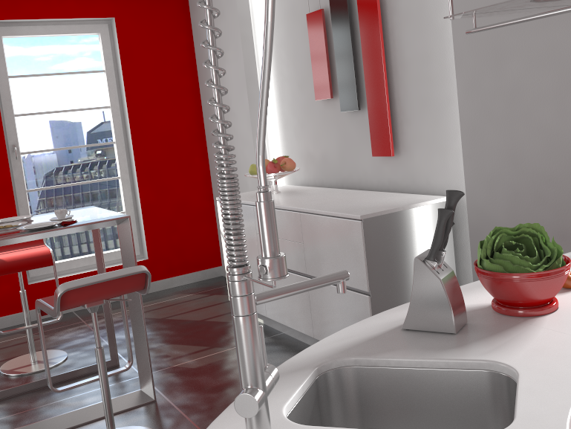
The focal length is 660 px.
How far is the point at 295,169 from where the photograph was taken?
4.71m

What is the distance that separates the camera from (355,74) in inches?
165

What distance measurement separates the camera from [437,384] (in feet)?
4.56

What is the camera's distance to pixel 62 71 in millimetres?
5521

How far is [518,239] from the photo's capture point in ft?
5.40

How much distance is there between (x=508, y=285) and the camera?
5.06 ft

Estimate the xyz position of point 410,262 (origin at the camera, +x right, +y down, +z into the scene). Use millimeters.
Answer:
(667, 252, 3496)

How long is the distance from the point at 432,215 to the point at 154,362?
1.94 meters

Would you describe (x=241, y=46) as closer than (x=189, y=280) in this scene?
Yes

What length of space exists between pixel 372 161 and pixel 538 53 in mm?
1628

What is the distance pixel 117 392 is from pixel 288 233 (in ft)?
4.32

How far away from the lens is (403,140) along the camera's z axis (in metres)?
3.96

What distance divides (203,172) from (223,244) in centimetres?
136

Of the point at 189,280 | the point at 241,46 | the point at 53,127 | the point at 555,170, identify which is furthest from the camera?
the point at 189,280

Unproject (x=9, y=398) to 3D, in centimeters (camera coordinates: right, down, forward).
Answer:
(-158, 105, 385)

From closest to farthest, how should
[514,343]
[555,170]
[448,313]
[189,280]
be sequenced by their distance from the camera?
[514,343] < [448,313] < [555,170] < [189,280]

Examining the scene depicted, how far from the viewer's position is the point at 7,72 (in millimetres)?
5309

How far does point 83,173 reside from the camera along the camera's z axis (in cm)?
567

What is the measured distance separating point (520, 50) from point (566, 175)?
0.58 m

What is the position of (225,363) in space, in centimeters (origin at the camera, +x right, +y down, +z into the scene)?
(-36, 88, 398)

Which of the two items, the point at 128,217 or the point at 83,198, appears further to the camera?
the point at 83,198

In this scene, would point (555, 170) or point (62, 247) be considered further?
point (62, 247)

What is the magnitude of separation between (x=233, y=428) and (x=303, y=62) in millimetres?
3903
